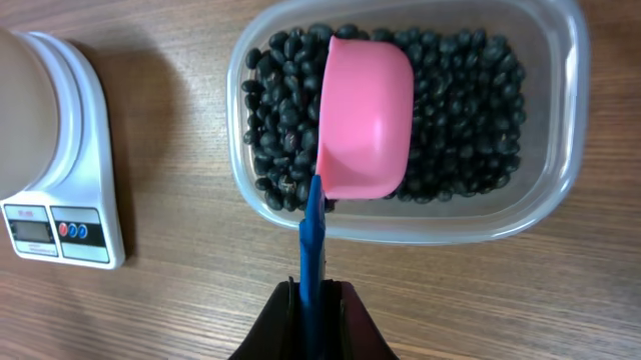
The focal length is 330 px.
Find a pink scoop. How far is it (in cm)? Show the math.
Location: (368, 81)
Edges: (319, 116), (411, 124)
Span in pixels = sqrt((411 - 319)^2 + (124 - 116)^2) = 92 px
Actual span ≈ 3.7 cm
Distance = focal length * actual span / span in pixels = 330 * 3.7 / 92 = 13.3 cm
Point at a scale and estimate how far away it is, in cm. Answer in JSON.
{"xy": [61, 214], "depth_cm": 30.8}
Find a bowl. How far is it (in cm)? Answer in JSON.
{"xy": [542, 24], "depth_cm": 12.9}
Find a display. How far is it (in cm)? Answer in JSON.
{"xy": [30, 230], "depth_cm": 33.0}
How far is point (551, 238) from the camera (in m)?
0.194
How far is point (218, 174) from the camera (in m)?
0.268
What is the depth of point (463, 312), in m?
0.216
